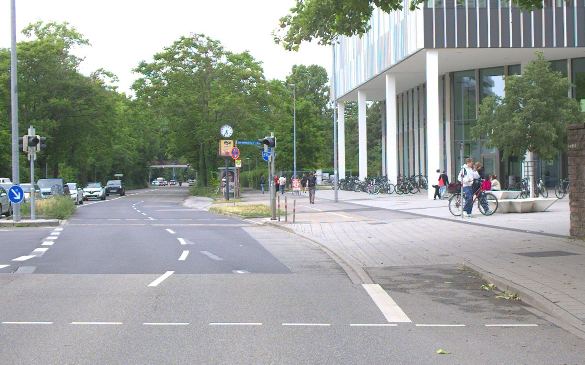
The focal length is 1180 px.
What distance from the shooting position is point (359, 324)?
12.3 meters

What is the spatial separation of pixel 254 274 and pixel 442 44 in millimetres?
46384

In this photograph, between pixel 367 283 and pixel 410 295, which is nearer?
pixel 410 295

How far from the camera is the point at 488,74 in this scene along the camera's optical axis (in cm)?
7629

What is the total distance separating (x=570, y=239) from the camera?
24.4 metres

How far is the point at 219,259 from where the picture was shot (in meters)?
22.3

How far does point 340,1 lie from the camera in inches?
743

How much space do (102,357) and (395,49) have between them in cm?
6656

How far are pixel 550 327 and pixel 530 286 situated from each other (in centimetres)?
351

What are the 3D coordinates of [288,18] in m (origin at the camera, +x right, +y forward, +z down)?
(-0.06, 19.60, -2.72)

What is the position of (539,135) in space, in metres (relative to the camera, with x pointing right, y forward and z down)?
(10.35, 49.33, -1.96)

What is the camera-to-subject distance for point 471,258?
67.9ft

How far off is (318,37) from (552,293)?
695 cm

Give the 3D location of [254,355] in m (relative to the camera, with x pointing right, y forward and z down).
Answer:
(-0.32, 9.91, 1.45)

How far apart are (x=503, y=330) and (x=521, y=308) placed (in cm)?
217

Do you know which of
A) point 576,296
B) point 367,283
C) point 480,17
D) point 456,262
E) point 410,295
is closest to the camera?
point 576,296

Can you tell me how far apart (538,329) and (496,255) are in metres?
9.01

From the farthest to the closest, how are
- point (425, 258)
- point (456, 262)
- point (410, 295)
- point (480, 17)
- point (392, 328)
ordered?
point (480, 17), point (425, 258), point (456, 262), point (410, 295), point (392, 328)

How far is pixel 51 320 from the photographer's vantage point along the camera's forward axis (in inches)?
487

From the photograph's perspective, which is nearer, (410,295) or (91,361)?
(91,361)

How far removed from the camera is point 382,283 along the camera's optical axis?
17.1 metres

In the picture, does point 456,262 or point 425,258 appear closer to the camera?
point 456,262

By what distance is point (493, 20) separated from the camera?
63.5 m
